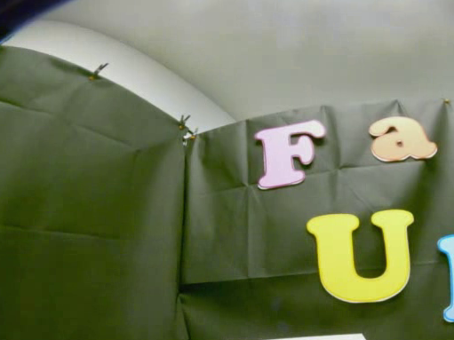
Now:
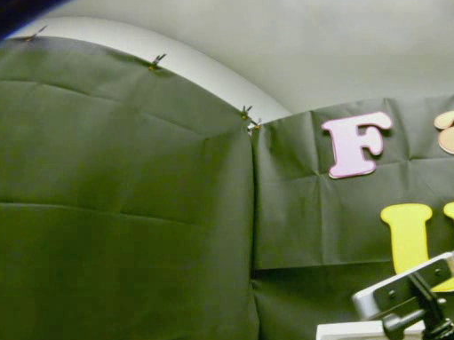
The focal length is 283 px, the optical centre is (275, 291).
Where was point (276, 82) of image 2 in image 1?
[224, 89]
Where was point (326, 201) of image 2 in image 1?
[253, 213]
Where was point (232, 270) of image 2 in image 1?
[159, 285]
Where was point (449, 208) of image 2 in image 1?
[377, 217]
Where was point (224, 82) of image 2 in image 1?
[171, 90]
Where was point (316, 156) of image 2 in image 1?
[247, 167]
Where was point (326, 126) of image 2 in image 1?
[259, 136]
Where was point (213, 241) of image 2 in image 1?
[139, 255]
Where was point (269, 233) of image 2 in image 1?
[197, 247]
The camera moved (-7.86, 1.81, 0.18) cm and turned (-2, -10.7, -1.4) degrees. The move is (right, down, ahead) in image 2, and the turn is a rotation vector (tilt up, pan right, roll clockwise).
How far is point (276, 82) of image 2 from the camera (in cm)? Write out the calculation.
In image 1: (224, 89)
Lens distortion: too large to triangulate
Estimated depth ≈ 213.4 cm
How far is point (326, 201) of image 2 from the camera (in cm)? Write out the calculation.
In image 1: (253, 213)
Lens distortion: too large to triangulate
Estimated depth ≈ 103.4 cm
